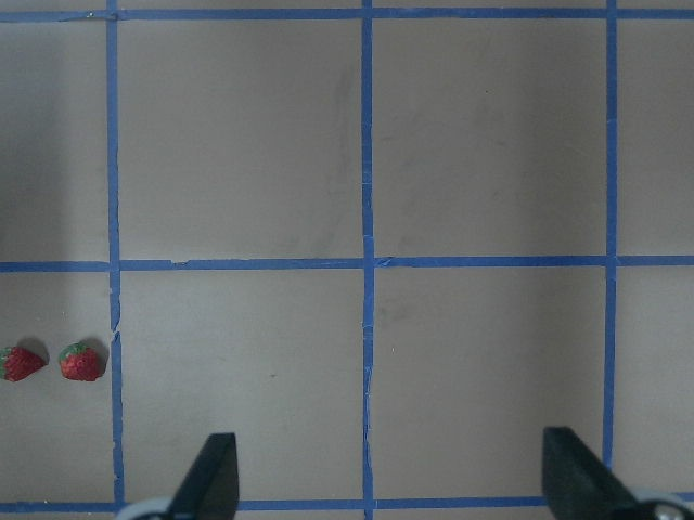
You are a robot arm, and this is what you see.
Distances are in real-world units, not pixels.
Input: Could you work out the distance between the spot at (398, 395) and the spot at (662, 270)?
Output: 28.8 cm.
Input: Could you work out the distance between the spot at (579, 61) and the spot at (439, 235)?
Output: 21.6 cm.
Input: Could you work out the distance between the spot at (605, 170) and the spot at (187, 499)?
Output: 49.5 cm.
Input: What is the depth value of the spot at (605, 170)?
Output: 49.0 cm.
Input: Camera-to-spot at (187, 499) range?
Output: 11.1 cm.
